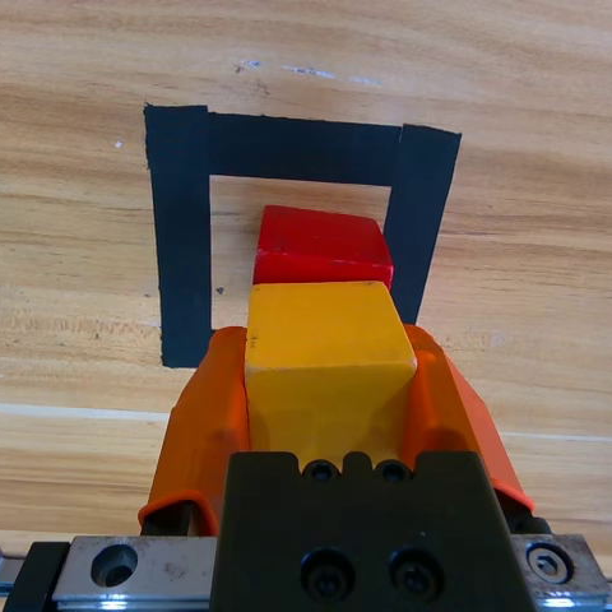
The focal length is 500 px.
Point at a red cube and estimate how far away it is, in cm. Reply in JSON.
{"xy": [305, 245], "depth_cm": 14.5}
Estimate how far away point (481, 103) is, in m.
0.16
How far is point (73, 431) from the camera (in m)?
0.23
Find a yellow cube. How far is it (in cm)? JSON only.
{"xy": [330, 364], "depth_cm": 11.3}
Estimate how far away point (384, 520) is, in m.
0.07
